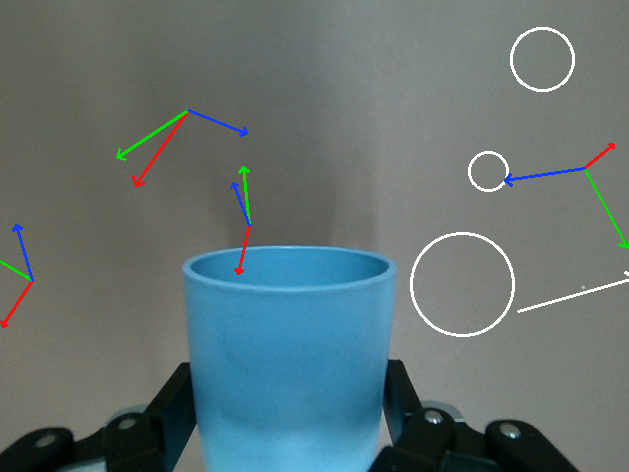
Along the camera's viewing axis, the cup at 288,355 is 0.116 meters out.
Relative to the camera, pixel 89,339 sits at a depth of 0.265 meters.
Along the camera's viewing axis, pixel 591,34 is 0.252 meters out.
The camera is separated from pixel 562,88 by 0.254 meters.
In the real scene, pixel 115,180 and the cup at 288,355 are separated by 0.209 meters, point to point.
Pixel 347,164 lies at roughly 0.260 meters from the camera.
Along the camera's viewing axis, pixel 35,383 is 0.267 meters out.
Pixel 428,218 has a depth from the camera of 0.259 meters.
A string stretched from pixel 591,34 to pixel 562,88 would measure 0.038 meters.
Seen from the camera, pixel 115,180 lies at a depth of 0.261 meters.
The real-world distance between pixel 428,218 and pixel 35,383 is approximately 0.299 meters.
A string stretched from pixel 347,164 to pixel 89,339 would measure 0.218 meters.
